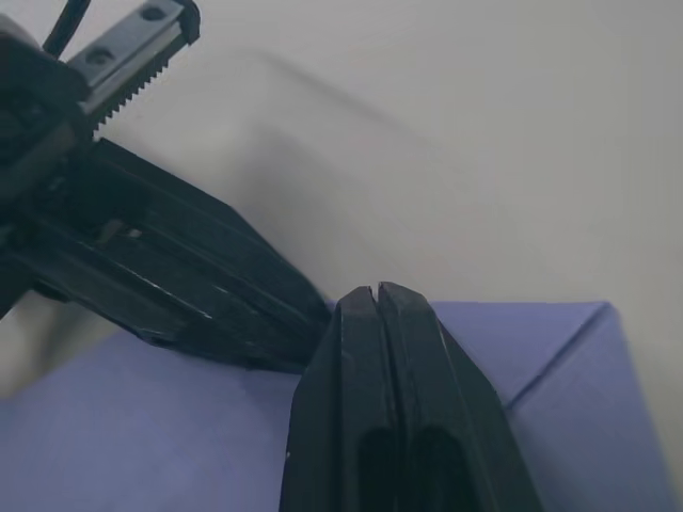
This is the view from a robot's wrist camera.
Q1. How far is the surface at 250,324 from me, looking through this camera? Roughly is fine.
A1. 3 in.

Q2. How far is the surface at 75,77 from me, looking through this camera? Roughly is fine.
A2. 4 in.

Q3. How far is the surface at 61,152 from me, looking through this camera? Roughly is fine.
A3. 4 in.

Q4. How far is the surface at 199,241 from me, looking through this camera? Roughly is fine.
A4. 4 in.

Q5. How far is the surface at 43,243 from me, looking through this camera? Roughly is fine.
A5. 4 in.

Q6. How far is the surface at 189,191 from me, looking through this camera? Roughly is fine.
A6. 4 in.

